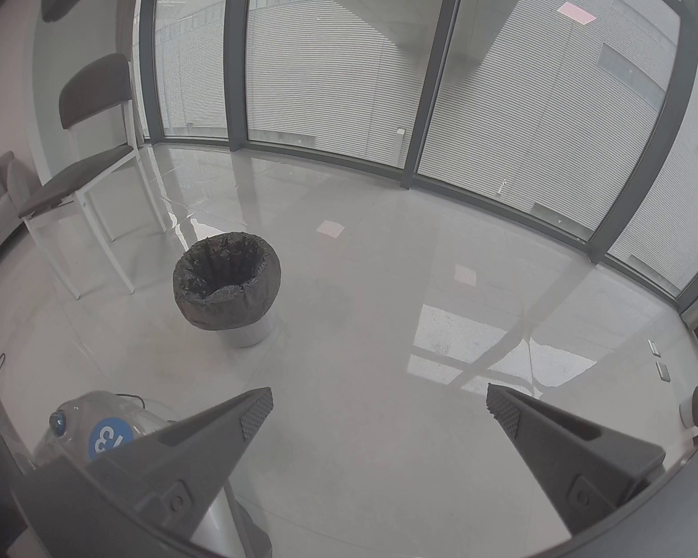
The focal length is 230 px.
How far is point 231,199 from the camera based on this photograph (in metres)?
1.122

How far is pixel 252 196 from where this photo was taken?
115.3 centimetres

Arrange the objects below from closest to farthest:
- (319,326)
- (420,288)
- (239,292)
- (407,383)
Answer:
1. (239,292)
2. (407,383)
3. (319,326)
4. (420,288)

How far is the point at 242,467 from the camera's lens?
395 millimetres

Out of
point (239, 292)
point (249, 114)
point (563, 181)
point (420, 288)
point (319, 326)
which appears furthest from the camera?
point (249, 114)

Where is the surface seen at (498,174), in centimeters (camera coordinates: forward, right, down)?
(115.0, 90.1, -64.8)

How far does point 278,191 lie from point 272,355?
0.935 m

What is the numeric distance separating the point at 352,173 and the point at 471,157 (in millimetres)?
768

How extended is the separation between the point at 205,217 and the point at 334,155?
98.8 cm

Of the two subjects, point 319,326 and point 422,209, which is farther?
point 422,209

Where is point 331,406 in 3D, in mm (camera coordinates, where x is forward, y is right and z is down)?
(512, -48, 308)

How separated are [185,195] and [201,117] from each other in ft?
4.153

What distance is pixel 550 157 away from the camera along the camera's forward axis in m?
0.925

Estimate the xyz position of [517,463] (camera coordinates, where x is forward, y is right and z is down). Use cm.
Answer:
(38.9, 42.0, 48.3)

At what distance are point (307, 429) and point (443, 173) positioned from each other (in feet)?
4.906

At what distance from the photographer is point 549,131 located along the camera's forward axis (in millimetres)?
843

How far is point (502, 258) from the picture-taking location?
959mm

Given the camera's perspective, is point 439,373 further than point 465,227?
No

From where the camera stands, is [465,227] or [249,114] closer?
[465,227]

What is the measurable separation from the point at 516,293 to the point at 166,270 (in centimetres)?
140.8

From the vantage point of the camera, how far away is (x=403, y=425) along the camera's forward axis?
19.11 inches

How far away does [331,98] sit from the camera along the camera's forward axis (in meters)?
1.293

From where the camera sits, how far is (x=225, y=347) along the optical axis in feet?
1.947
